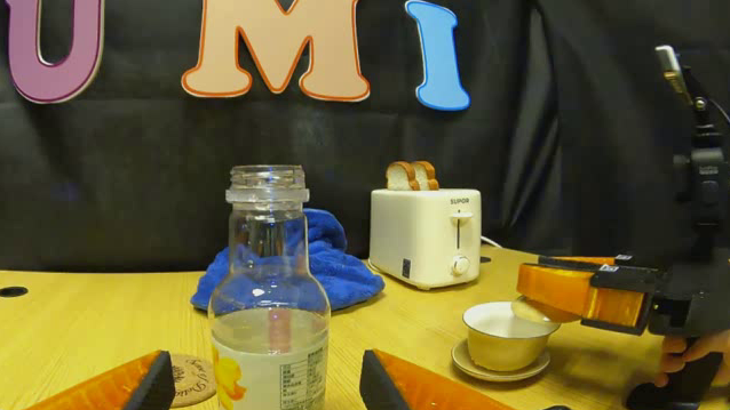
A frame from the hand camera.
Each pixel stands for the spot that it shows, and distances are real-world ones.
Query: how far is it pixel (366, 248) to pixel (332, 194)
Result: 5.3 inches.
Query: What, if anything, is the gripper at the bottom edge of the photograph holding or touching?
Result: It does not appear to be holding anything, as its jaws are open on either side of the bottle.
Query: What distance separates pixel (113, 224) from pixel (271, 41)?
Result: 17.6 inches.
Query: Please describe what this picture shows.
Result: A wooden table in front of a black curtain holds a clear bottle, a toaster with bread in it, a crumpled cloth and a small cup on a saucer, with orange-tipped robotic grippers in view.
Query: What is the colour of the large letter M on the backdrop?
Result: Pale orange
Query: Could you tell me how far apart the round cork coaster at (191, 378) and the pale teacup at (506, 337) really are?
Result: 9.6 inches.
